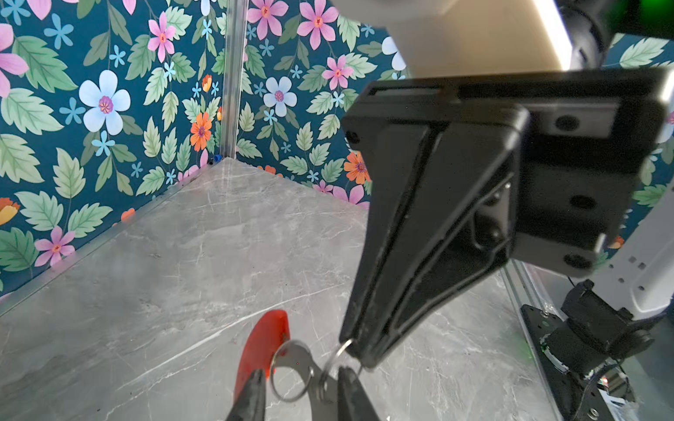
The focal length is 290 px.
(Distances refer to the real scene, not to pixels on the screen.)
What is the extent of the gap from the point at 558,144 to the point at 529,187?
17mm

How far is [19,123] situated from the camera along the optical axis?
0.306 meters

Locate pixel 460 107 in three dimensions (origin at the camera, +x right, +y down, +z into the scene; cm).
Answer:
(4.2, -3.3, 10.8)

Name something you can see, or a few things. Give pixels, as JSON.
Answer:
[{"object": "larger silver ring", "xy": [291, 377]}]

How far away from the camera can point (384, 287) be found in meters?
0.100

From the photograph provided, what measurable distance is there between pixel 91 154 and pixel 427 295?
1.677 feet

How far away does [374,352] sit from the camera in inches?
4.00

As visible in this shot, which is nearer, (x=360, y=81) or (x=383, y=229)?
(x=383, y=229)

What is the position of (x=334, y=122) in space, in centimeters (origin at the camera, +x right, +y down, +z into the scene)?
(-1.1, -20.3, 73.6)

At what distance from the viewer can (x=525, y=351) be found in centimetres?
51.5

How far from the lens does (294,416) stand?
32.3 cm

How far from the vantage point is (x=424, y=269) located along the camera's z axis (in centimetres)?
10.2

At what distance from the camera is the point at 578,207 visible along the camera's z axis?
0.113m

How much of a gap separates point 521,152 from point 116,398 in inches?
15.60

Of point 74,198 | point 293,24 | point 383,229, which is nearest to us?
point 383,229

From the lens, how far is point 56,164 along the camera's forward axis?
359 millimetres

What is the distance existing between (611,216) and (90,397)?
424 millimetres

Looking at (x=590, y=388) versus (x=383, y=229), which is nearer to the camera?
(x=383, y=229)
